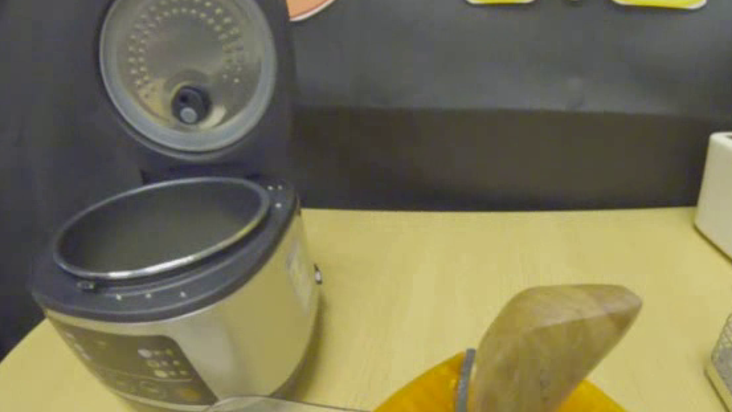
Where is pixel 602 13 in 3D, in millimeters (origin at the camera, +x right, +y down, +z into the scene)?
(311, -310, 490)

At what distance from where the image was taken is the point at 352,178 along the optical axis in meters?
0.734

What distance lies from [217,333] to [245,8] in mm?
302

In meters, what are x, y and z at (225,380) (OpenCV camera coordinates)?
(-0.108, 0.136, 0.276)

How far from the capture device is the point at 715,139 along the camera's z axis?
1.460 feet

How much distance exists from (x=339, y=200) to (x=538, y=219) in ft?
1.107

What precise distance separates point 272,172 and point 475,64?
0.346m

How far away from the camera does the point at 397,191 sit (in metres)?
0.714

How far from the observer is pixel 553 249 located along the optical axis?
20.61 inches

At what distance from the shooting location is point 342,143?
0.713 m

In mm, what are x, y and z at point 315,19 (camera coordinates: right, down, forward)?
(-100, -339, 658)

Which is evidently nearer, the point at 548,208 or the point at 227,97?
the point at 227,97

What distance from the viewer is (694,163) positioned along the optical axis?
51.8 cm

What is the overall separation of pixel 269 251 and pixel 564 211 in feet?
1.634

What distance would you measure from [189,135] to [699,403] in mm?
551

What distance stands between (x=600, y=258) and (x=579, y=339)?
476mm

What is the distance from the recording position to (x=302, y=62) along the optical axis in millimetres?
691

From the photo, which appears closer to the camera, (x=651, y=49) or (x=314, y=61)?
(x=651, y=49)

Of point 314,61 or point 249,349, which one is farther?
point 314,61

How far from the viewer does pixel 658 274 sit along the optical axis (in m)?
0.420

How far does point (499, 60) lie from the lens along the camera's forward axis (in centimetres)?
57.2

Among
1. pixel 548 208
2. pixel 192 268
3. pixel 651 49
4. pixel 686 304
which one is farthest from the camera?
pixel 548 208

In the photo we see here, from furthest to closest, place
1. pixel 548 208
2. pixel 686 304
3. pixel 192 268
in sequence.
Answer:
pixel 548 208
pixel 686 304
pixel 192 268
